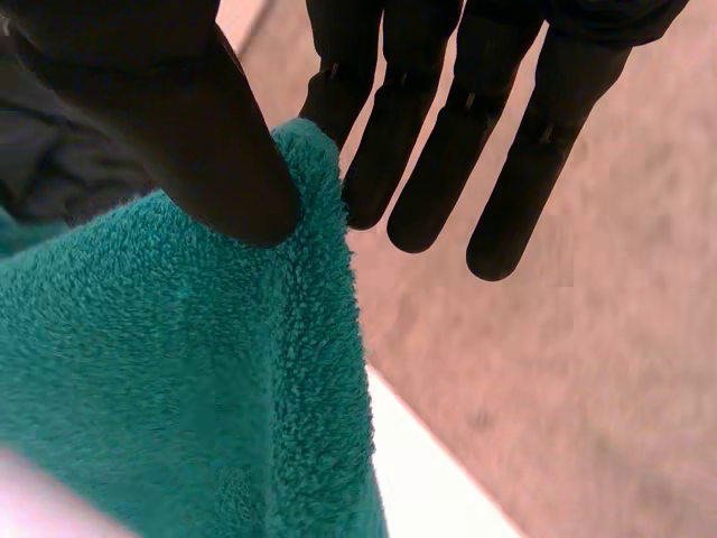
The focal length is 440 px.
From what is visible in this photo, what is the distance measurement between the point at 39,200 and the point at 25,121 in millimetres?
101

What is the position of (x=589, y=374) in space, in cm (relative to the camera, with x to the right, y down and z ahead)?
(28.5, 13.3, 53.2)

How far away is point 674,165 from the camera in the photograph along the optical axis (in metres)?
0.497

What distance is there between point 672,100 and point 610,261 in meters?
0.196

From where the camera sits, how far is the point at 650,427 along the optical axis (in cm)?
49.7

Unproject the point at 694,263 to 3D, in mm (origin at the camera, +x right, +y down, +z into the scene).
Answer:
(376, -2, 483)

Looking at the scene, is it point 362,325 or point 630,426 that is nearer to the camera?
point 630,426

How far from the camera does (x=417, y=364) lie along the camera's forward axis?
2.135 feet

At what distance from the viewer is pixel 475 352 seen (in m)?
0.607

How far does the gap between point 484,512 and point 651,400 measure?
0.241 meters

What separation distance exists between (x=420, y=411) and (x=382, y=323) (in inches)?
5.56

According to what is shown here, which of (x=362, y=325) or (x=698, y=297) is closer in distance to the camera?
(x=698, y=297)

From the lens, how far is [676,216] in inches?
19.46

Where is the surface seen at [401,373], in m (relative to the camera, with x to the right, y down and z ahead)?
(0.071, 0.163, 0.664)

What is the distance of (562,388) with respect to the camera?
547mm

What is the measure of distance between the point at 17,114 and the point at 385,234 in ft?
1.611

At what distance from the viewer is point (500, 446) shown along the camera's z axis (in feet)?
1.913

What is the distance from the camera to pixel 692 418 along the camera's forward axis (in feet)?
1.565

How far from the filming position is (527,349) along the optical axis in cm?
57.1

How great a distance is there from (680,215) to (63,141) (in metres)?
0.723
